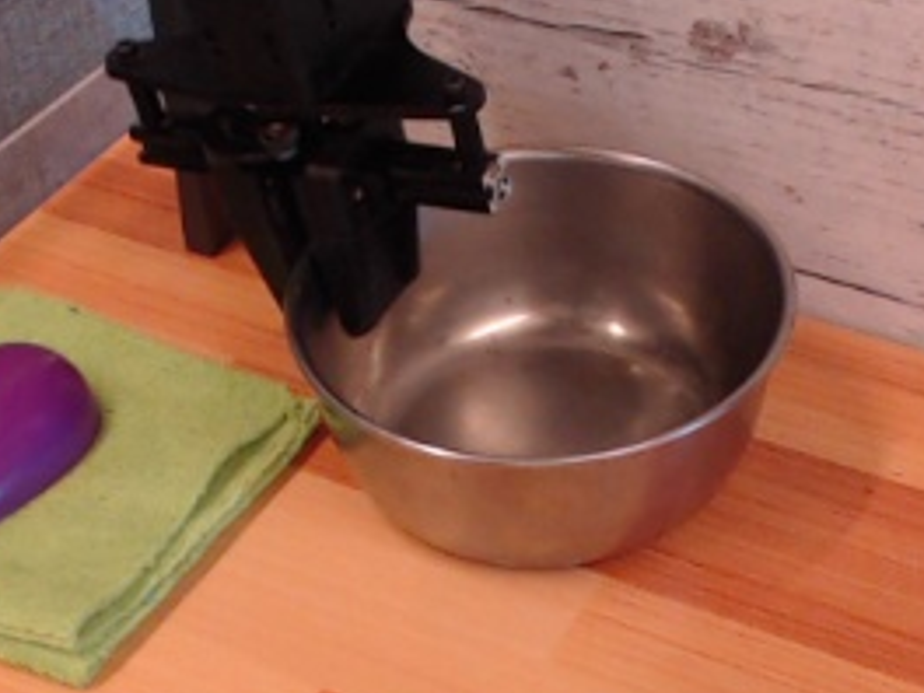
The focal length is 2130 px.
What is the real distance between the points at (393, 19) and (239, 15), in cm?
4.3
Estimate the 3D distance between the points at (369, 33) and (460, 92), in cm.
3.7
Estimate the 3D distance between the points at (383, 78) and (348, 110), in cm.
1.2
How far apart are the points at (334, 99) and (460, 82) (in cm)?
2.8
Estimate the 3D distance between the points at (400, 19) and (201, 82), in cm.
4.8
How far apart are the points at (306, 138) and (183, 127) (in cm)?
3.4
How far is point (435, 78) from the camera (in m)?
0.467
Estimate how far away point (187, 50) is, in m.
0.495
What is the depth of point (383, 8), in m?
0.486
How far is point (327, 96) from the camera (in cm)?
47.0
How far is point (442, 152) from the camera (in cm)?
48.0
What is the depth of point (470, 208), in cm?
47.7
